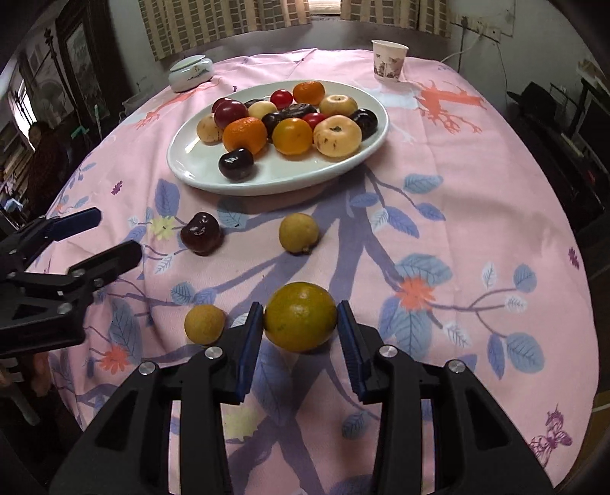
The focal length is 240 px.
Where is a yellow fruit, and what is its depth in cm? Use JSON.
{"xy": [299, 318], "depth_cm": 11.0}
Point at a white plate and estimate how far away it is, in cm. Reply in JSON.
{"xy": [191, 160], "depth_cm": 23.8}
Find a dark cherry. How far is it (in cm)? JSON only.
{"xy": [202, 234], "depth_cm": 16.8}
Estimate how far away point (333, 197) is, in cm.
19.6
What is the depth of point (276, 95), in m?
0.27
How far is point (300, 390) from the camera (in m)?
0.12
